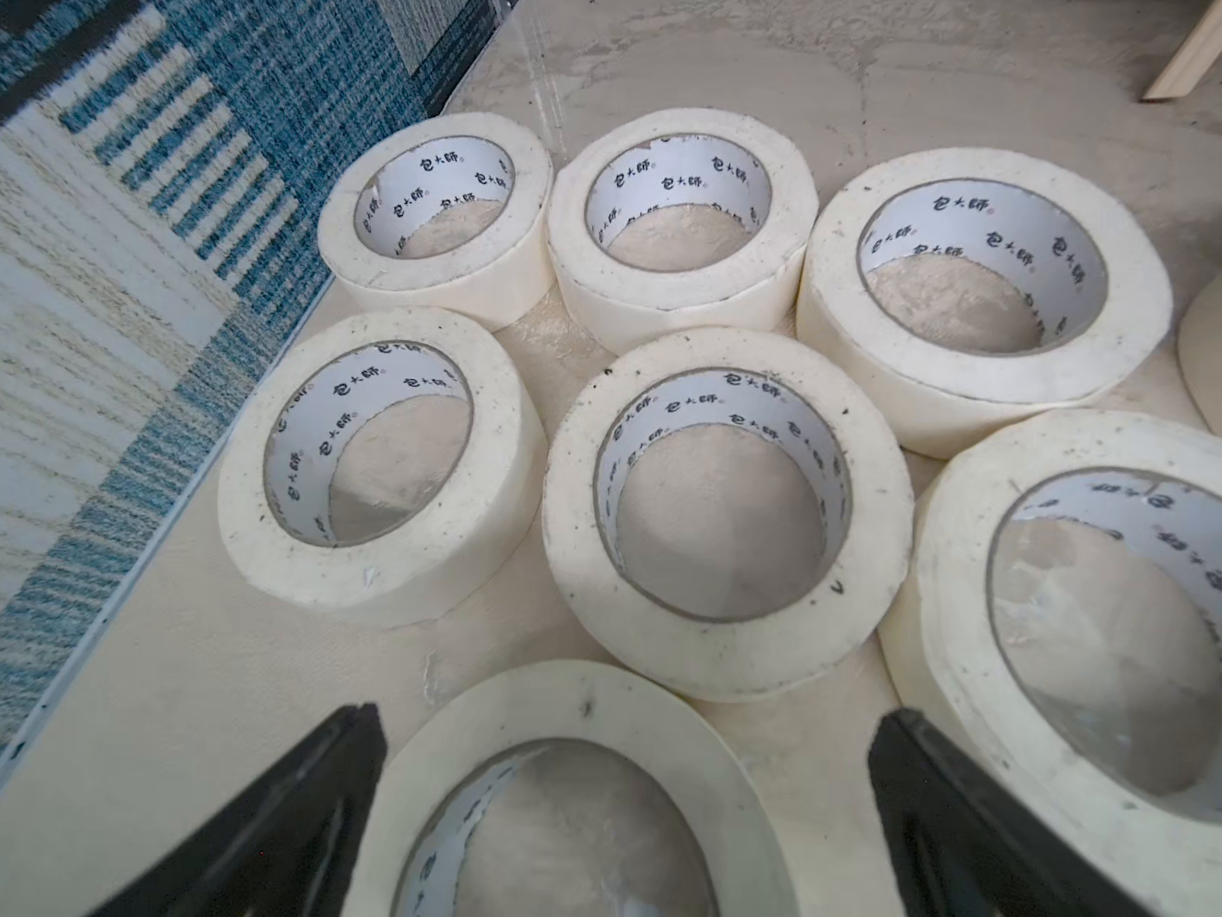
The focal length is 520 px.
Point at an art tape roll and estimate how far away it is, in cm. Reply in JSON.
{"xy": [992, 208], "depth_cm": 21.0}
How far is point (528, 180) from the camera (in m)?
0.244
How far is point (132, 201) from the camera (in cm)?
24.8
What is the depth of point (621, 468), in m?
0.195
